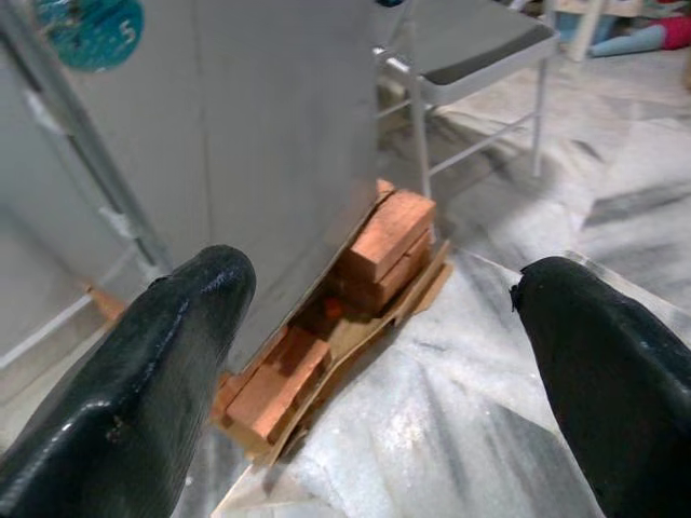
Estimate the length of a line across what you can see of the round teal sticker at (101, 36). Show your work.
Actual size ≈ 6.3 cm
Edge pixels: (44, 36), (141, 36)
Apparent size = 141 - 44 = 97 px
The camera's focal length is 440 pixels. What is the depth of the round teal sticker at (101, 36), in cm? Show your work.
Depth = focal length * actual size / apparent size = 440 * 6.3 / 97 = 28.6 cm
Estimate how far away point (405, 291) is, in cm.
90.4
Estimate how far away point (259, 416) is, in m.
0.740
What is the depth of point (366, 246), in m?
0.810
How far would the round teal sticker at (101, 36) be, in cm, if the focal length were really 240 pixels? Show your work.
Depth = focal length * actual size / apparent size = 240 * 6.3 / 97 = 15.6 cm
